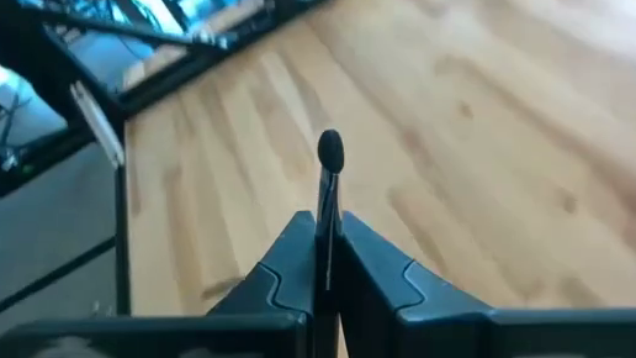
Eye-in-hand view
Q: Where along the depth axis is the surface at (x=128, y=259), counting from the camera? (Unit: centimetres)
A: 51
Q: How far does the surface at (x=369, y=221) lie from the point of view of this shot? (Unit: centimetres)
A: 42
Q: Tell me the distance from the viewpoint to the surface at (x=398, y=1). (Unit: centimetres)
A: 62
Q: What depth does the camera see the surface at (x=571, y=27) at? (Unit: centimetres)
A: 47
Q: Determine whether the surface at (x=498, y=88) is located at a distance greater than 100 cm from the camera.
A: No
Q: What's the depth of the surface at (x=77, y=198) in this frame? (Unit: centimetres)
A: 207
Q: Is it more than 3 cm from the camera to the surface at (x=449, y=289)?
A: Yes
